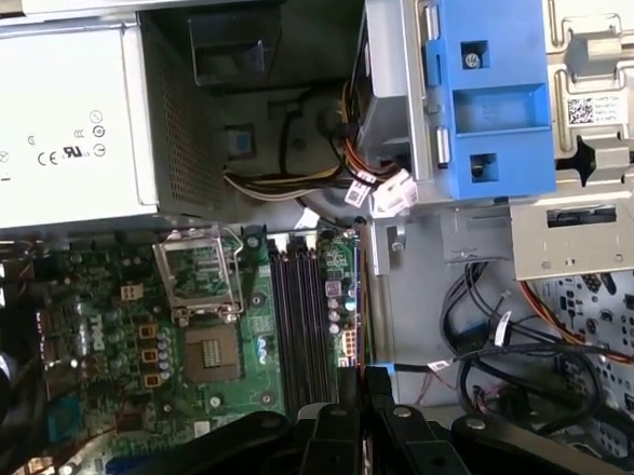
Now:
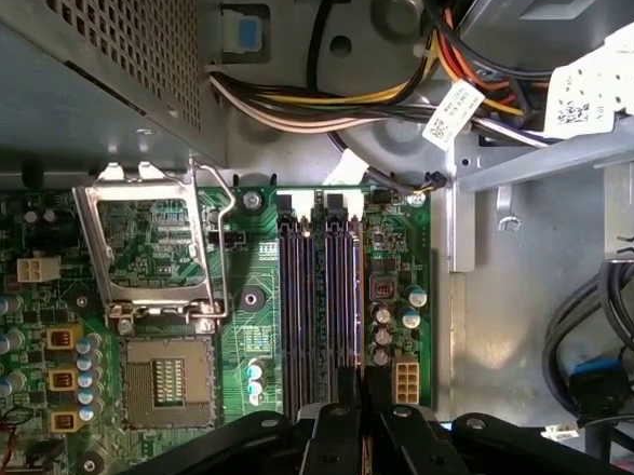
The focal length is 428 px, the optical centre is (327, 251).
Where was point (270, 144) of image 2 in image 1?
[261, 206]
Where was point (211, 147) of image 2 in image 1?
[227, 215]
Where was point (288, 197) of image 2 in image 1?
[273, 240]
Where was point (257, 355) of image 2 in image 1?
[262, 334]
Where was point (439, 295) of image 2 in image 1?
[370, 289]
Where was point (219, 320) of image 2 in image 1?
[239, 314]
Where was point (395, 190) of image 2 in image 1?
[336, 230]
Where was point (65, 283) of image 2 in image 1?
[146, 299]
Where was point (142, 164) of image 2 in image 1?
[190, 230]
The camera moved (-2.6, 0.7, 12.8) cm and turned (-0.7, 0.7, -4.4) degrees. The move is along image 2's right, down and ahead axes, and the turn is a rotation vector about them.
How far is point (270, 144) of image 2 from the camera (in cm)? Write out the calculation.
In image 1: (261, 206)
Lens distortion: small
With the camera's turn undone = (261, 206) rotated by (0.7, -0.7, 4.4) degrees = (259, 195)
Shift in y = 195 − 144 = 51 px
Pixels from centre = 195 − 251 = -56 px
Depth = (focal length × move down − pixels from centre × move ahead) / shift = (428 × 0.7 − (-56) × 12.8) / 51 = (299.6 − (-716.8)) / 51 = 1016.4 / 51 = 19.9 cm
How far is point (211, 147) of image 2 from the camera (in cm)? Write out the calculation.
In image 1: (227, 215)
Lens distortion: small
With the camera's turn undone = (227, 215) rotated by (0.7, -0.7, 4.4) degrees = (225, 202)
Shift in y = 202 − 147 = 55 px
Pixels from centre = 202 − 251 = -49 px
Depth = (focal length × move down − pixels from centre × move ahead) / shift = (428 × 0.7 − (-49) × 12.8) / 55 = (299.6 − (-627.2)) / 55 = 926.8 / 55 = 16.9 cm
